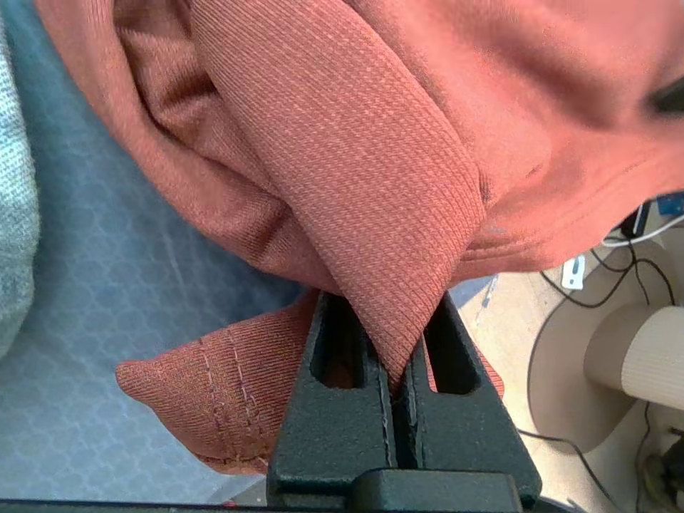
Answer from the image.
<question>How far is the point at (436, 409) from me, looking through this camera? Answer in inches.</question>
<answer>The point at (436, 409) sits about 3.1 in away.</answer>
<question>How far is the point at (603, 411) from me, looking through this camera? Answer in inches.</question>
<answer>The point at (603, 411) sits about 40.5 in away.</answer>
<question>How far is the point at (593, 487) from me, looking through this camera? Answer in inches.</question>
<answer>The point at (593, 487) sits about 40.0 in away.</answer>
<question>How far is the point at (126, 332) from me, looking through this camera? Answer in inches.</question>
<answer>The point at (126, 332) sits about 5.4 in away.</answer>
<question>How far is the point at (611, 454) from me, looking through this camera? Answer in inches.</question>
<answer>The point at (611, 454) sits about 41.3 in away.</answer>
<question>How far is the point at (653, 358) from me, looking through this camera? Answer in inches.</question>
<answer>The point at (653, 358) sits about 35.7 in away.</answer>
